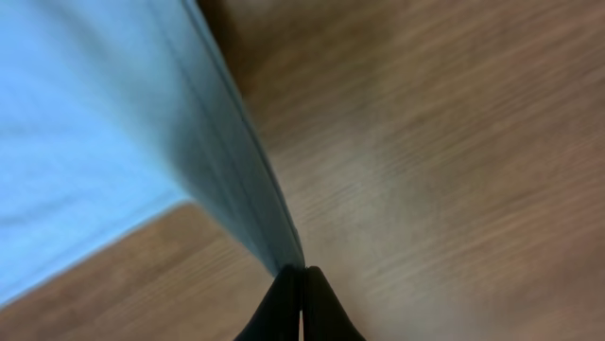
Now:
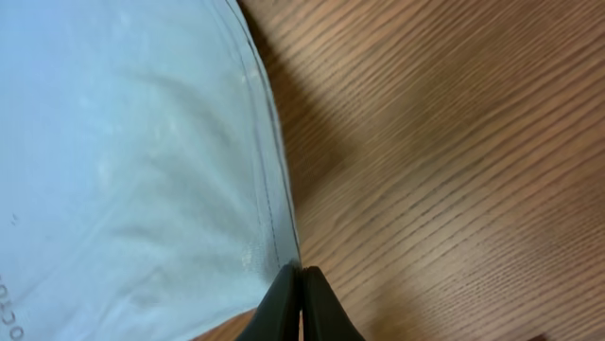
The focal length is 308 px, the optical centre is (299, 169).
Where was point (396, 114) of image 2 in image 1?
[421, 198]
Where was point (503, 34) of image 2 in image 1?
[561, 130]
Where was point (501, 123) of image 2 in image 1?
[519, 215]
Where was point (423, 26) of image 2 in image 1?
[485, 107]
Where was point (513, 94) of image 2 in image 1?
[542, 190]
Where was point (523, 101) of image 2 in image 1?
[547, 197]
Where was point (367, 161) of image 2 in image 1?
[374, 241]
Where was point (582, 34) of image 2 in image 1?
out of view
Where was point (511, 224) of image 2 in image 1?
[491, 294]
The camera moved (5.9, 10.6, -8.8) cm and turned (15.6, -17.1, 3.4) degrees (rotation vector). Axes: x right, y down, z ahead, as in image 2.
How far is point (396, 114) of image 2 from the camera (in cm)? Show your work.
In image 1: (421, 198)
Lens distortion: small
Corrected for the turn = (421, 198) rotated by (-15.6, 17.1, -3.4) degrees = (566, 290)
Parallax in y = 290 − 114 = 176 px
Pixels from centre = 290 − 169 = 121 px
Depth = (focal length × move down − pixels from centre × move ahead) / parallax = (308 × 10.6 − 121 × (-8.8)) / 176 = (3264.8 − (-1064.8)) / 176 = 4329.6 / 176 = 24.6 cm
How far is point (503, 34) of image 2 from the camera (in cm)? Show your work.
In image 1: (561, 130)
Lens distortion: small
Corrected for the turn = (561, 130) rotated by (-15.6, 17.1, -3.4) degrees = (777, 191)
Parallax in x = 777 − 503 = 274 px
Pixels from centre = 777 − 299 = 478 px
Depth = (focal length × move right − pixels from centre × move ahead) / parallax = (308 × 5.9 − 478 × (-8.8)) / 274 = (1817.2 − (-4206.4)) / 274 = 6023.6 / 274 = 22.0 cm
